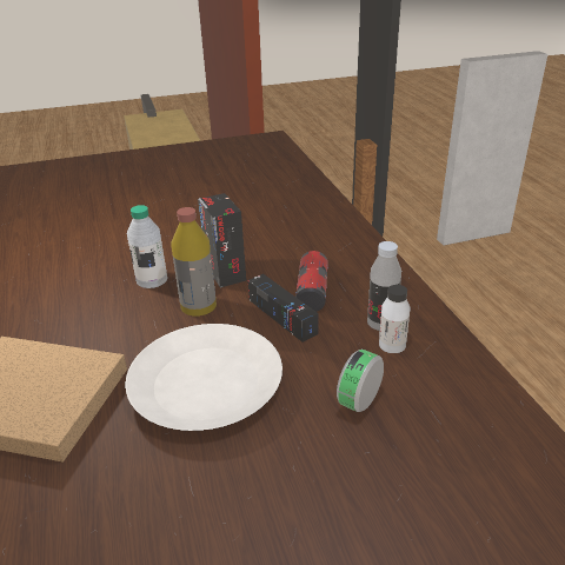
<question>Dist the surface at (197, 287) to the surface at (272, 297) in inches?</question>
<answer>5.1 inches</answer>
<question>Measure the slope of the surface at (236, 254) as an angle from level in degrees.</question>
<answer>90°</answer>
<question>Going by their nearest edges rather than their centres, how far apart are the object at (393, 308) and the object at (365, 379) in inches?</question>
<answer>3.1 inches</answer>
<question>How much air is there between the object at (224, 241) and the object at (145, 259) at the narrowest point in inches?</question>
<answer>3.1 inches</answer>
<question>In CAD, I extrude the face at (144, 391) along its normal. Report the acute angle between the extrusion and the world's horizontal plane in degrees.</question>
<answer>61°</answer>
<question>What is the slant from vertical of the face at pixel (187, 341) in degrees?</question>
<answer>61°</answer>
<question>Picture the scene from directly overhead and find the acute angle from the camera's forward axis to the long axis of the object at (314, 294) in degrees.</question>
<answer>7°</answer>
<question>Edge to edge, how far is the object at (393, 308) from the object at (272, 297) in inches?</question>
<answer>4.0 inches</answer>
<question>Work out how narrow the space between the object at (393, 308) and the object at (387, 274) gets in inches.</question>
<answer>0.6 inches</answer>
